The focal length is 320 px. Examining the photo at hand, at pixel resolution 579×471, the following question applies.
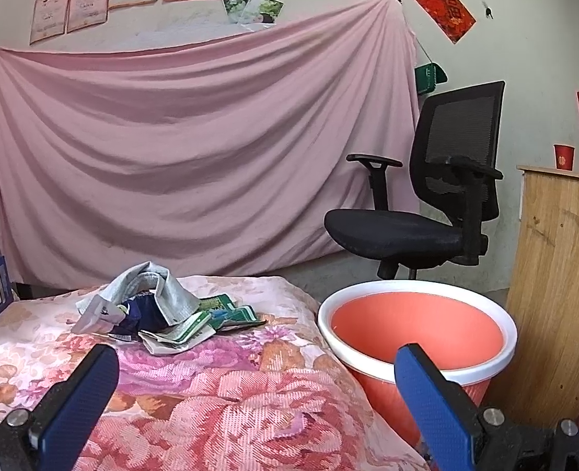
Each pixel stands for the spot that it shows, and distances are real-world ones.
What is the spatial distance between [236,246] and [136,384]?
3.257 ft

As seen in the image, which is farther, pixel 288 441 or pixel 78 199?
pixel 78 199

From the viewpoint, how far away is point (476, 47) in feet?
4.372

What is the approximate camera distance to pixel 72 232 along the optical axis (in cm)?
103.7

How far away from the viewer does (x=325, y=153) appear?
3.977ft

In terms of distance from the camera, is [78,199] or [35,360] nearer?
[35,360]

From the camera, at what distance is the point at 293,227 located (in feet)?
4.034

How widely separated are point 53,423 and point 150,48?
4.490 ft

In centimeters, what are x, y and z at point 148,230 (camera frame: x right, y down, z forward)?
(-51.6, -2.2, 110.6)

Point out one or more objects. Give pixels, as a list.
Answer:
- wooden cabinet (572, 285)

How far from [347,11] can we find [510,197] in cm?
131.1

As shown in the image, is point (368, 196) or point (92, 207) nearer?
point (92, 207)

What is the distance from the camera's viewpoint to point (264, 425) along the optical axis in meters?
0.175

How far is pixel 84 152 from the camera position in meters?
0.996

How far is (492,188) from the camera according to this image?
30.05 inches

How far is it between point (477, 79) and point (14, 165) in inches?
87.09

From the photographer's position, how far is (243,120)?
1.138 metres

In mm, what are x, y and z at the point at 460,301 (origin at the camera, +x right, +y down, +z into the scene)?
(275, 98, 452)
